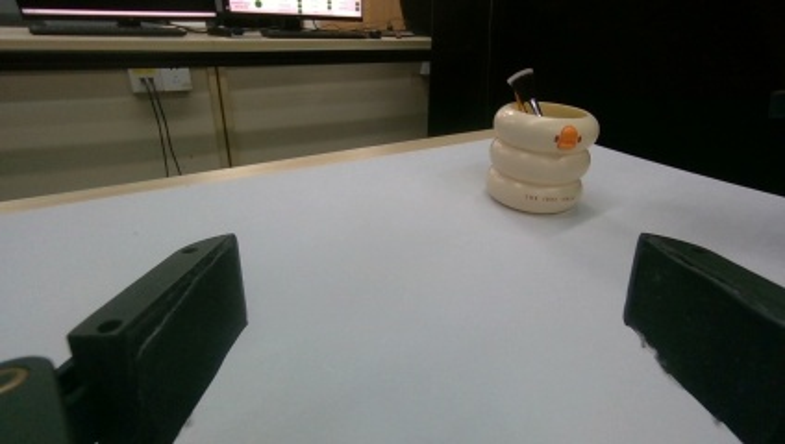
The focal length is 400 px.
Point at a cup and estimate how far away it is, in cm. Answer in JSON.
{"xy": [541, 160], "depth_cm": 38.6}
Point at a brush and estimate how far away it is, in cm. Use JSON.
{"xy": [521, 80], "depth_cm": 41.8}
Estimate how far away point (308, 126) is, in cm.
167.0
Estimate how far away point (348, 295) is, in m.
0.29
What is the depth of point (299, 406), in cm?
20.4
